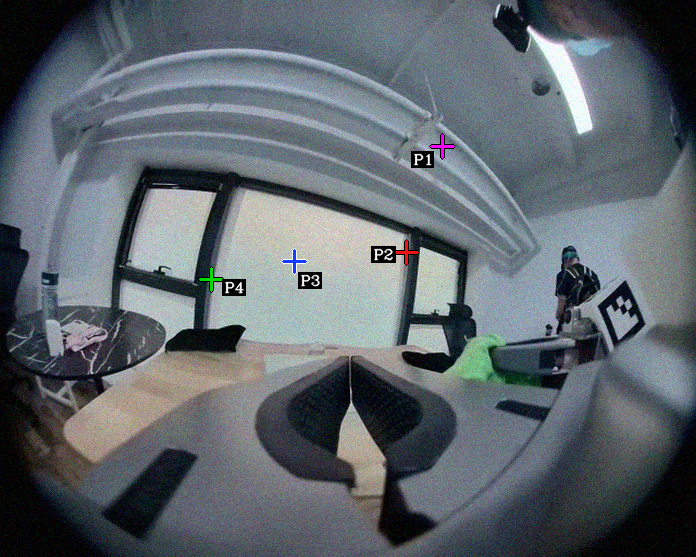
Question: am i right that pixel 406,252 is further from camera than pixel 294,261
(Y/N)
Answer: Y

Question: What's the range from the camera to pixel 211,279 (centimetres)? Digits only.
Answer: 94.7

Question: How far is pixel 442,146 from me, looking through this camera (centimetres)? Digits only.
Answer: 72.7

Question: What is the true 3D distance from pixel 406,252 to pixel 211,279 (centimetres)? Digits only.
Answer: 160.7

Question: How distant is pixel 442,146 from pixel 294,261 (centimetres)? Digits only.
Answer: 123.2

